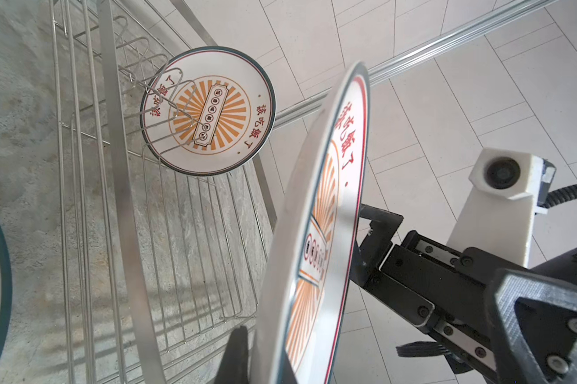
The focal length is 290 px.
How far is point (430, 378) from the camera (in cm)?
65.5
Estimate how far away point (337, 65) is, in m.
0.810
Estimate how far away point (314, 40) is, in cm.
71.0
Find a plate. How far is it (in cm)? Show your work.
Location: (208, 103)
Edges: (140, 111), (274, 111)
Span in pixels = 274 - 140 = 134 px
Physical span ~ 17.5 cm
Depth = focal length * physical span / span in pixels = 290 * 17.5 / 134 = 37.9 cm
